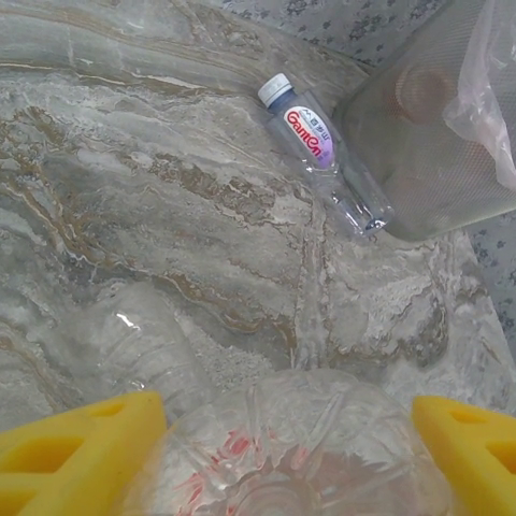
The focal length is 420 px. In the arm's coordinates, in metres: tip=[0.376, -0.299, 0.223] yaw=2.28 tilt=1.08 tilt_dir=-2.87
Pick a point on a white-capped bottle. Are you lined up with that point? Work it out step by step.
White-capped bottle: at (300, 124)
Spot straight below the gripper: (66, 450)
Gap right in the image ≈ 0.132 m
Gap up in the image ≈ 0.282 m
Image right, in the arm's axes = (cos(yaw), sin(yaw)) = (cos(2.28), sin(2.28)) = (-0.651, 0.759)
Image up, in the arm's axes = (-sin(yaw), cos(yaw)) = (-0.759, -0.651)
Move = gap right × image right + gap up × image up = 0.132 × (-0.651, 0.759) + 0.282 × (-0.759, -0.651) = (-0.300, -0.083) m
New position = tip + move = (0.376, -0.299) + (-0.300, -0.083) = (0.076, -0.382) m
Distance to move = √((-0.300)² + (-0.083)²) = 0.311 m
Lined up (within 0.02 m)? 0.311 ≥ 0.02, so no
